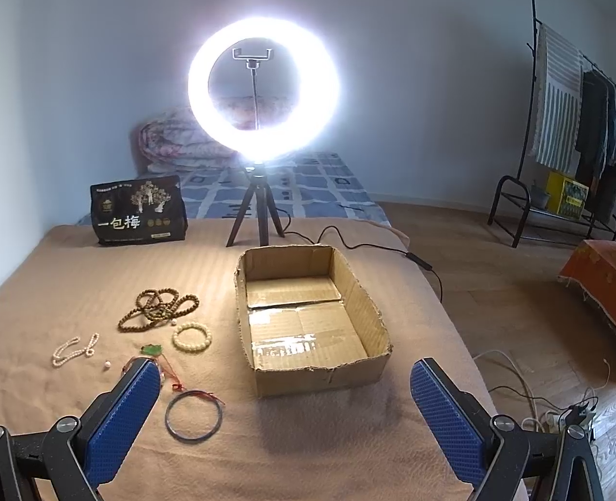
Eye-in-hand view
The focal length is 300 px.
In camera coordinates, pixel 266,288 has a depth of 50.1 centimeters.
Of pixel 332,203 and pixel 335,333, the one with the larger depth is pixel 332,203.
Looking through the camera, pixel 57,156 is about 64.4 centimeters away.
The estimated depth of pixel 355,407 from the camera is 32.0 centimeters.
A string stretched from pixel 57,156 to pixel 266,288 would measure 79.8 centimeters.
